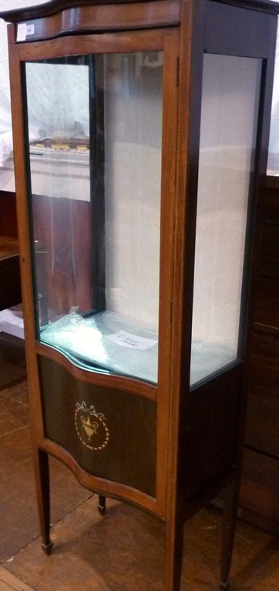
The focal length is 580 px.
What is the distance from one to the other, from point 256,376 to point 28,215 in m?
0.70

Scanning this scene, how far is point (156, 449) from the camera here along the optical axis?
3.73 feet

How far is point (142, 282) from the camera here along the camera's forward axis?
1.38 meters

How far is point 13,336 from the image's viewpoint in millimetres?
2865

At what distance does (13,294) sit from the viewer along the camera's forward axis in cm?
240

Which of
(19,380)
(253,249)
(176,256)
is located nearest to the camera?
(176,256)

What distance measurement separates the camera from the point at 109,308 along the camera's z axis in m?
1.52

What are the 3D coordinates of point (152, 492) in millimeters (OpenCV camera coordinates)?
(26, 406, 1181)

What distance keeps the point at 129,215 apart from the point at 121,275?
17 cm

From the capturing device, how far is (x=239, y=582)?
57.7 inches

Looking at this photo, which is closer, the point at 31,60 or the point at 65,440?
the point at 31,60

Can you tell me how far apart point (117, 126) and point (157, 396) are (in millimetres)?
654

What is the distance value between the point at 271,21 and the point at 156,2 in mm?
256

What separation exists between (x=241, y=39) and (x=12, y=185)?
1534 mm

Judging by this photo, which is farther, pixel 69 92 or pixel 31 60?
pixel 69 92

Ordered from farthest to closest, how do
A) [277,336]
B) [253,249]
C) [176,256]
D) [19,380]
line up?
[19,380] > [277,336] > [253,249] > [176,256]

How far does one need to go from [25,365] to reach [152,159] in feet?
5.29

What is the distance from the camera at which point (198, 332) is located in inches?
48.0

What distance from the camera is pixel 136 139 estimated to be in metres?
1.29

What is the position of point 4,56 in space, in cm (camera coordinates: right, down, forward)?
(-51, -89, 218)

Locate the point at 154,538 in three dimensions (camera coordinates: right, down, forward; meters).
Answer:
(0.04, 0.68, 1.61)

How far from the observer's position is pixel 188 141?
90cm

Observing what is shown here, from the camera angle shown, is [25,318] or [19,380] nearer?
[25,318]
